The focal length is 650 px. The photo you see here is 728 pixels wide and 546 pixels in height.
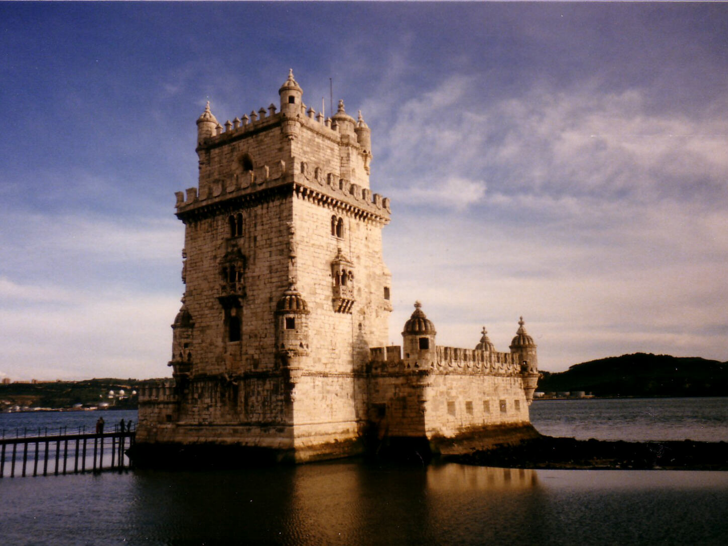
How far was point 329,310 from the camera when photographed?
112 ft

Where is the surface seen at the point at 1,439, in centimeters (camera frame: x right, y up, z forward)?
(-2033, -937, 3635)

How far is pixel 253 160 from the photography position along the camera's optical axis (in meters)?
35.7

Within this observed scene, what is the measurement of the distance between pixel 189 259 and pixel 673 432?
55376mm

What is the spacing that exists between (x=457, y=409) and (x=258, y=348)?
12151 millimetres

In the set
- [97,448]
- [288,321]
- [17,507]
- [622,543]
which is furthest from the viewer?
[97,448]

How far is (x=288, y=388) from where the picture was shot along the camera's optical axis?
31.0 meters

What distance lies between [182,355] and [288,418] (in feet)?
26.3

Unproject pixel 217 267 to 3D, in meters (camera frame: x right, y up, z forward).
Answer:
(-8.05, 0.32, 35.50)

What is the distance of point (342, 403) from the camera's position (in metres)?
34.1

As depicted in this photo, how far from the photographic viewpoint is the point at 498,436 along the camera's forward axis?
1576 inches

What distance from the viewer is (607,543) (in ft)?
57.0

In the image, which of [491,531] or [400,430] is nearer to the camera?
[491,531]

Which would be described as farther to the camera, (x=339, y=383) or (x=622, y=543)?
(x=339, y=383)

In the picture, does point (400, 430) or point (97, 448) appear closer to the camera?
point (400, 430)

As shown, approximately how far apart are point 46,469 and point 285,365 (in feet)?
57.8

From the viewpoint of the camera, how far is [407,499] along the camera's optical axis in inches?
911

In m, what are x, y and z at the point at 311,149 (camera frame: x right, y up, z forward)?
(-2.92, 6.82, 35.64)

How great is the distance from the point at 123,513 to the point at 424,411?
16.2 m

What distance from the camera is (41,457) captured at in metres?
57.8

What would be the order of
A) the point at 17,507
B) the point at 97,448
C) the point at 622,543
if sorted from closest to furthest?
1. the point at 622,543
2. the point at 17,507
3. the point at 97,448

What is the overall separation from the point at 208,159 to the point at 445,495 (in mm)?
23809

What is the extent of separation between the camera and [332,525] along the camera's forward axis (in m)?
19.4
